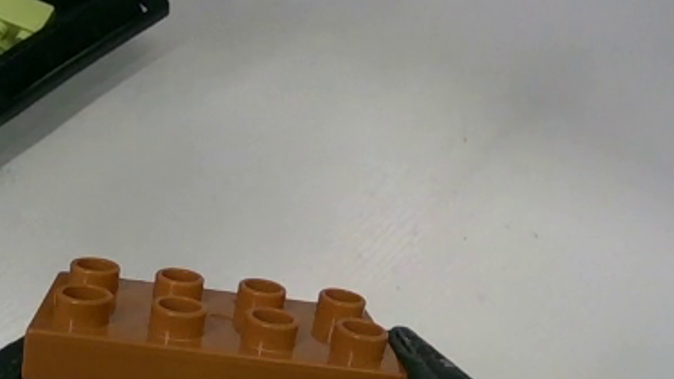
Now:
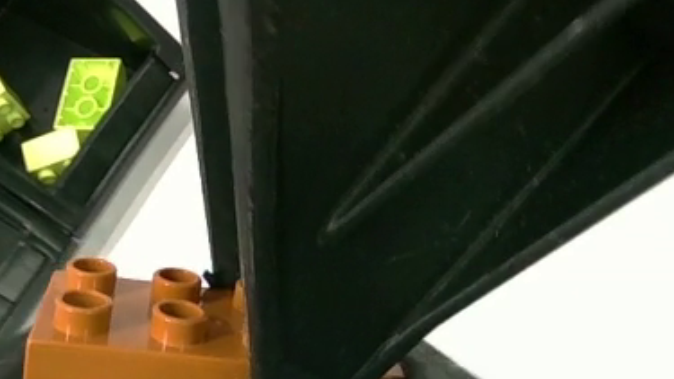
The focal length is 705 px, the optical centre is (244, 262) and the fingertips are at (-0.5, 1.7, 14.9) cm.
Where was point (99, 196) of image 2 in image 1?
[28, 95]
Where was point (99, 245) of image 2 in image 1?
[7, 142]
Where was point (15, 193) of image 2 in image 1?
out of view
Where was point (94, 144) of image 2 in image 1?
[40, 43]
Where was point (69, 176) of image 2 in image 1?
[6, 63]
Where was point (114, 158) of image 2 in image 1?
[55, 65]
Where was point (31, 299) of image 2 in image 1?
out of view
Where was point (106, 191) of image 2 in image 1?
[36, 92]
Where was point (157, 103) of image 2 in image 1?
[116, 28]
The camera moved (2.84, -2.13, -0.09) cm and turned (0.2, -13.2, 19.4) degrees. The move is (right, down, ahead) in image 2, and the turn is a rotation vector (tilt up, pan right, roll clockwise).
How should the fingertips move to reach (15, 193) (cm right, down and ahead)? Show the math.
Match in image 1: out of view, so can't triangulate
Depth by eye ≈ 35.0 cm
Right of the camera = (x − centre x) × depth ÷ focal length = (15 − 244) × 35.0 ÷ 705 = -11.4 cm
Down from the camera = (y − centre y) × depth ÷ focal length = (193 − 262) × 35.0 ÷ 705 = -3.4 cm
Offset = (right, down, depth) − fingertips = (-11.4, -3.4, 35.0) − (-0.5, 1.7, 14.9) = (-10.9, -5.1, 20.1) cm
Between the fingers? no
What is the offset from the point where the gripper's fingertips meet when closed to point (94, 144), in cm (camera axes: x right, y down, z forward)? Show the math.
Match in image 1: (40, 43)
Lens distortion: small
With the camera's turn undone = (40, 43) rotated by (-0.2, 13.2, -19.4) degrees = (148, 106)
Shift in x = 148 − 94 = 54 px
Pixels from centre = 148 − 244 = -96 px
Depth = (focal length × move right − pixels from centre × move ahead) ÷ shift = (705 × 2.84 − (-96) × (-0.09)) ÷ 54 = (2002.2 − 8.64) ÷ 54 = 1993.56 ÷ 54 = 36.9 cm
Right of the camera = (x − centre x) × depth ÷ focal length = (94 − 244) × 36.9 ÷ 705 = -7.9 cm
Down from the camera = (y − centre y) × depth ÷ focal length = (144 − 262) × 36.9 ÷ 705 = -6.2 cm
Offset = (right, down, depth) − fingertips = (-7.9, -6.2, 36.9) − (-0.5, 1.7, 14.9) = (-7.4, -7.9, 22.0) cm
Between the fingers? no
